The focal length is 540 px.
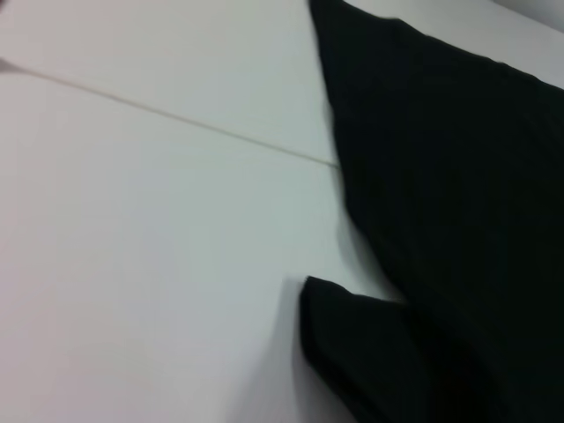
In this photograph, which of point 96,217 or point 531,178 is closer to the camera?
point 96,217

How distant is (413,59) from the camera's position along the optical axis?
0.54m

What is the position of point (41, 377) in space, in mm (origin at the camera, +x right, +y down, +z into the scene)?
(-85, 60, 198)

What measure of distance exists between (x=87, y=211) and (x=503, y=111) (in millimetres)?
426

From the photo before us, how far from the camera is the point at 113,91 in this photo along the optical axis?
1.084 ft

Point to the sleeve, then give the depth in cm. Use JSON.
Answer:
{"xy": [370, 353], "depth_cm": 25.9}

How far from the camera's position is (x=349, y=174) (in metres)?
0.36

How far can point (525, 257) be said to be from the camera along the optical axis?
0.37 meters

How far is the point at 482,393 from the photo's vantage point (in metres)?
0.26

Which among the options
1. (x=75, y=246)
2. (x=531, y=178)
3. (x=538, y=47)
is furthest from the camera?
(x=538, y=47)

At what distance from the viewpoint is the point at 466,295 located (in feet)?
1.02

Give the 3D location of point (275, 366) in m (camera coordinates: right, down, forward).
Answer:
(0.000, 0.067, 0.239)

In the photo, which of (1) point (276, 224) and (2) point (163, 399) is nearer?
(2) point (163, 399)

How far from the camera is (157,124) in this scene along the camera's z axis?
1.070ft

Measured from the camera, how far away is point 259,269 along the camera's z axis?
0.28 m

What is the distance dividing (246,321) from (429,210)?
0.17 m

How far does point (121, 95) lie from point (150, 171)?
0.07 meters

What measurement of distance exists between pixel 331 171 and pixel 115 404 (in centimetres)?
21.3
